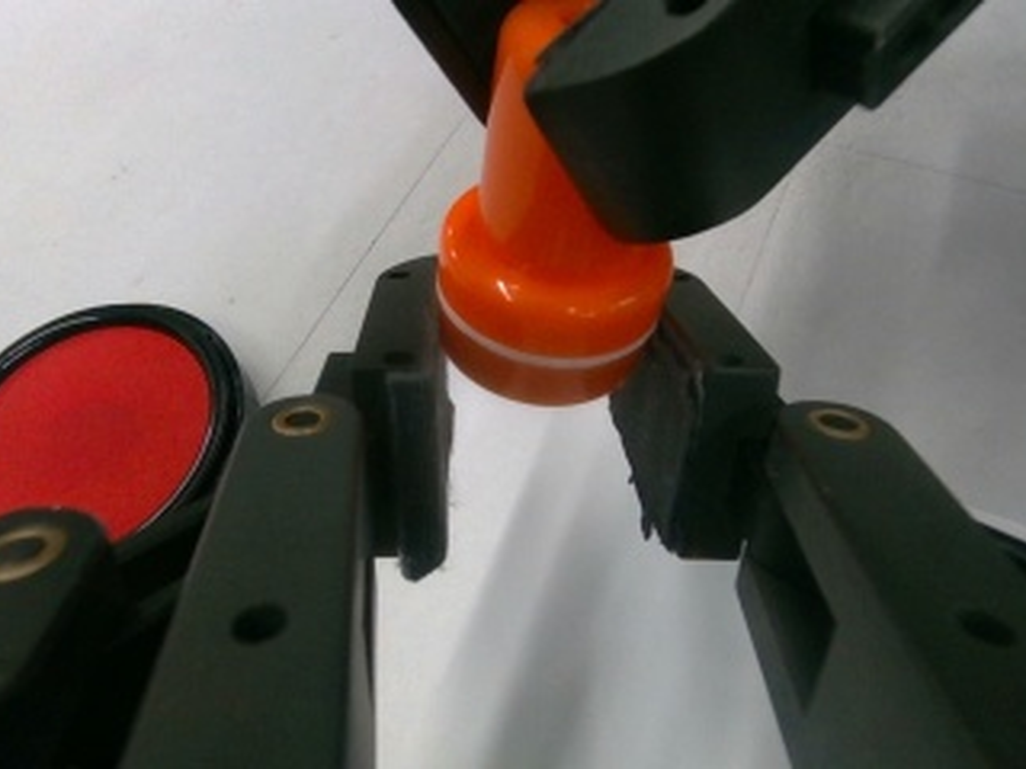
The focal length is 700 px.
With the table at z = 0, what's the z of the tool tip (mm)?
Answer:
46
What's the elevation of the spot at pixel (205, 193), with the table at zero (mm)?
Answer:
0
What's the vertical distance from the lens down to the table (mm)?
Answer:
137
